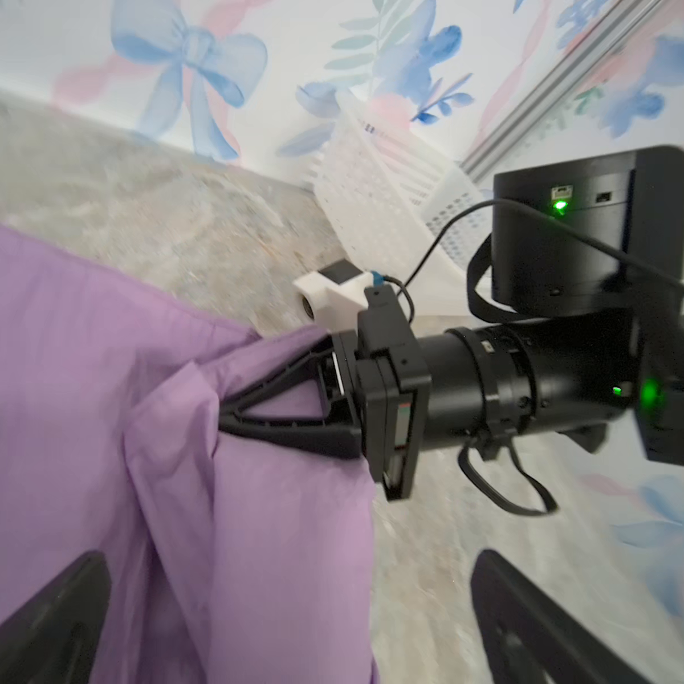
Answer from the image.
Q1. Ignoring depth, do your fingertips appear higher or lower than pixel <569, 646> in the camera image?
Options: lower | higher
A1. higher

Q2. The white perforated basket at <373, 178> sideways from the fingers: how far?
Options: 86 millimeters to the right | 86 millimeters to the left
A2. 86 millimeters to the right

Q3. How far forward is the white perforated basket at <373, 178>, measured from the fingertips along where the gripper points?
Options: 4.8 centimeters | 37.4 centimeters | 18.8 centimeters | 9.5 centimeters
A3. 37.4 centimeters

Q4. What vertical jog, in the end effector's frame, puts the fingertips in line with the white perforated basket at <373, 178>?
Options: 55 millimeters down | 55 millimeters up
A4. 55 millimeters up

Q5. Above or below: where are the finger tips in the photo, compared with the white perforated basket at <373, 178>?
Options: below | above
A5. below

